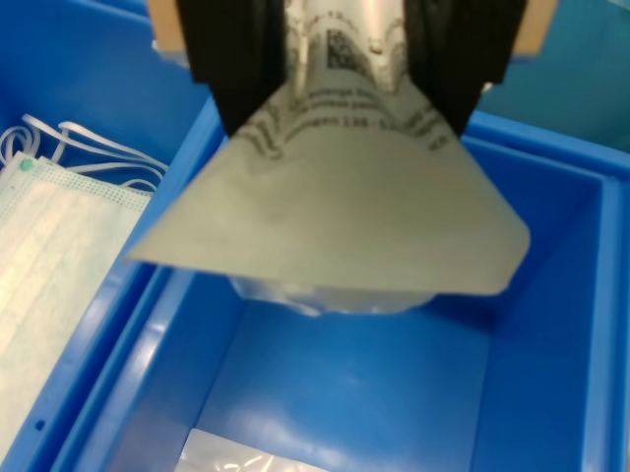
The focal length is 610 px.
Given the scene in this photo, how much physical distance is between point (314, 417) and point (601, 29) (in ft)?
0.865

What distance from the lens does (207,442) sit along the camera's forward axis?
279 mm

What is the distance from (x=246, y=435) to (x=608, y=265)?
0.174 meters

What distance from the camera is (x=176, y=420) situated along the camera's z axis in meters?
0.245

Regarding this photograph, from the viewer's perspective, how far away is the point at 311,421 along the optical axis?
0.293m

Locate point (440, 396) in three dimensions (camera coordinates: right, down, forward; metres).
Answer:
(0.062, 0.082, 0.308)

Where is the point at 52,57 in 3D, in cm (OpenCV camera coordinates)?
(-12.6, -8.4, 29.1)

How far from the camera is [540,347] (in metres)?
0.250

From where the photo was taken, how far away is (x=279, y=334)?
1.034 ft

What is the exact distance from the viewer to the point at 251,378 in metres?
0.301

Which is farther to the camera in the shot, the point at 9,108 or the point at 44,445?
the point at 9,108

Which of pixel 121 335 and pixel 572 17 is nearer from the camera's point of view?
pixel 121 335

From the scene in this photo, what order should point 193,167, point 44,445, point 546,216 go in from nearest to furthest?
point 44,445 < point 193,167 < point 546,216

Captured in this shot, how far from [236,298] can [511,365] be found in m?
0.130

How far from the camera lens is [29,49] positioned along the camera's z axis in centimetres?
29.1

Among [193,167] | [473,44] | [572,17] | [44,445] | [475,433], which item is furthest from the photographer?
[572,17]

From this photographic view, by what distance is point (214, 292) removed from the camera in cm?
23.4

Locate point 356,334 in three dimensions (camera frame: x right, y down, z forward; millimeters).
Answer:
(21, 53, 321)

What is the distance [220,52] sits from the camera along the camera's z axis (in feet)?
0.296

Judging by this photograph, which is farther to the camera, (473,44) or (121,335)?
(121,335)

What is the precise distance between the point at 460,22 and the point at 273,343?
0.802 feet

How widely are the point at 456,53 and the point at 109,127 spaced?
0.270 metres
